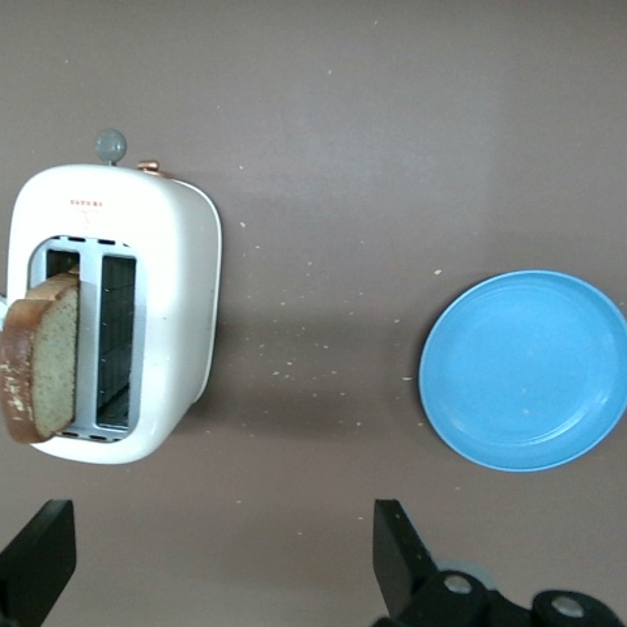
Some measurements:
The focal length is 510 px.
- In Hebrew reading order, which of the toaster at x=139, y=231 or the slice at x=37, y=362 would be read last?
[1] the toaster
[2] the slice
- 2
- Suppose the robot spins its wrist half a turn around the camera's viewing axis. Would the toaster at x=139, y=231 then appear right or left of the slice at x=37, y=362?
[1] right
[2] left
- 2
